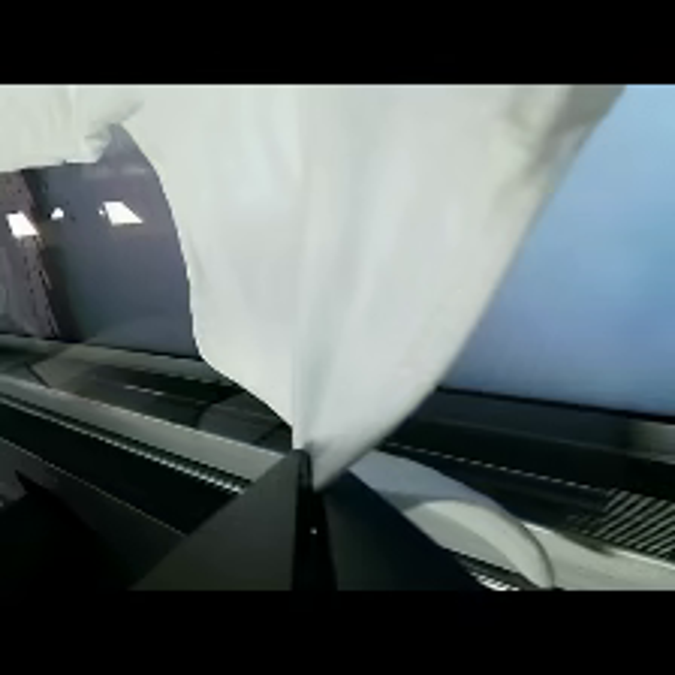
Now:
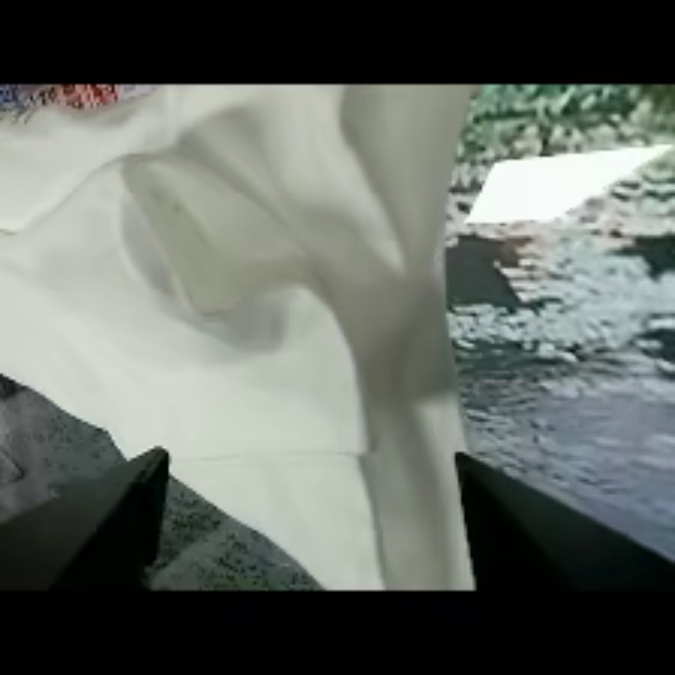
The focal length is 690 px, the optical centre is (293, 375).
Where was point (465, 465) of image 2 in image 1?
on the gripper
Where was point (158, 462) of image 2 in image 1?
on the gripper
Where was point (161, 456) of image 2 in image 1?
on the gripper
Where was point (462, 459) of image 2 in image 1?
on the gripper
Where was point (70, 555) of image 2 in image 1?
on the gripper
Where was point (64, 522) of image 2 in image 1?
on the gripper
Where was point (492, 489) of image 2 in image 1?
on the gripper
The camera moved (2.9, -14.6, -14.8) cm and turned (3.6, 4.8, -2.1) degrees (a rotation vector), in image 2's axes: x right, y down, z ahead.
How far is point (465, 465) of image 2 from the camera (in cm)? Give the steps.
In image 1: it moves with the camera, so can't triangulate
Estimated depth ≈ 15.7 cm
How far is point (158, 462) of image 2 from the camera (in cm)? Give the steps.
In image 1: it moves with the camera, so can't triangulate
Estimated depth ≈ 15.7 cm
